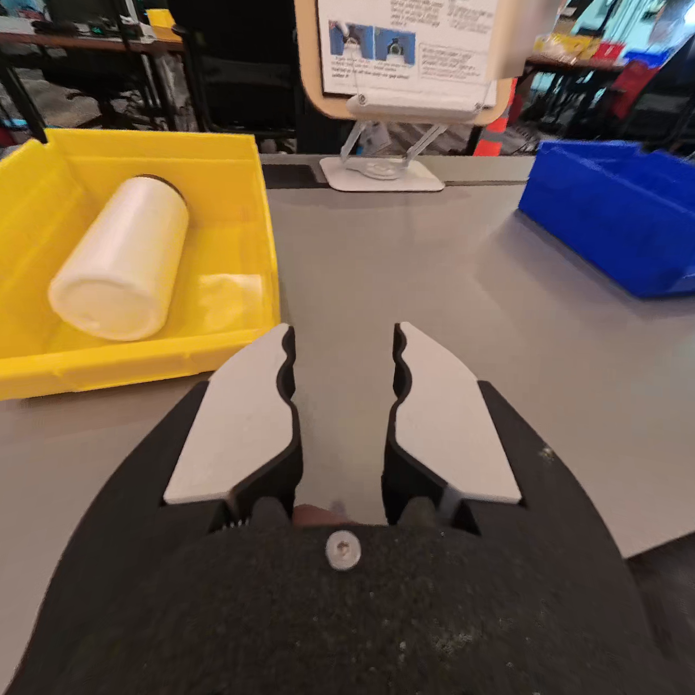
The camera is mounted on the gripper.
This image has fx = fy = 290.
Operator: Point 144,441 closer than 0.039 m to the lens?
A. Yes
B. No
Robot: B
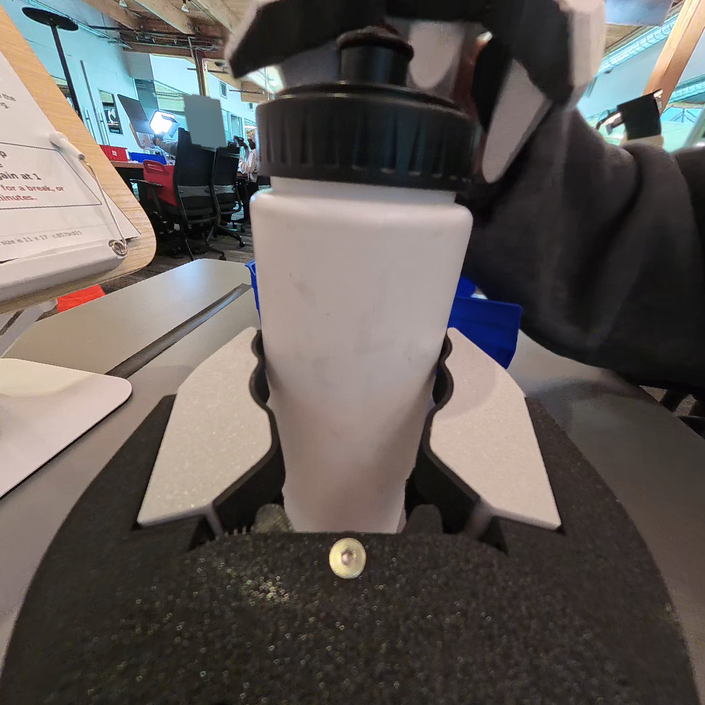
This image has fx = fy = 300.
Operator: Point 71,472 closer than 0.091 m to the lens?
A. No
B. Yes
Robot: A
